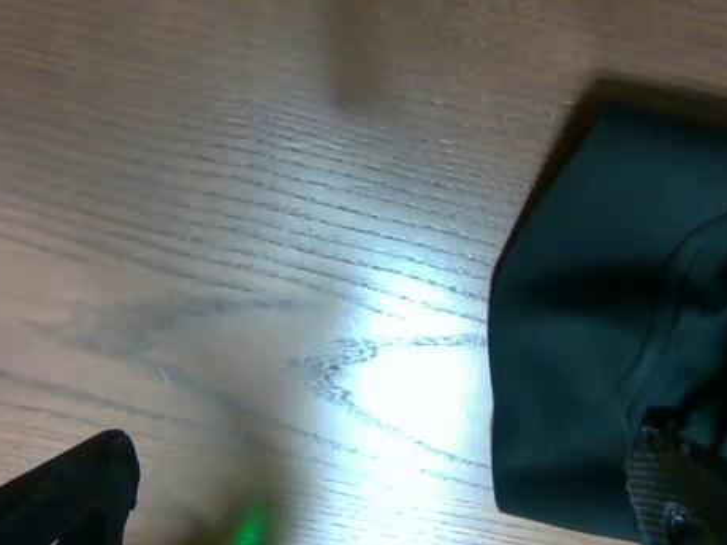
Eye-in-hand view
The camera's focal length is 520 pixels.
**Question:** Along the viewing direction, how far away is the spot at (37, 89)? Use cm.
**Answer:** It's about 19.0 cm away.

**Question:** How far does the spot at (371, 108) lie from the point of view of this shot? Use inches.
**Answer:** About 7.2 in from the camera.

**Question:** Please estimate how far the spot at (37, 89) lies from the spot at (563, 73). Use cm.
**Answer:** approx 18.8 cm

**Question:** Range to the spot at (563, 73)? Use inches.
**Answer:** Maybe 6.8 in.

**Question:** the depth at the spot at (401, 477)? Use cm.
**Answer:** Roughly 25.7 cm.

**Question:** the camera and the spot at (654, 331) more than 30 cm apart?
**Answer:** no

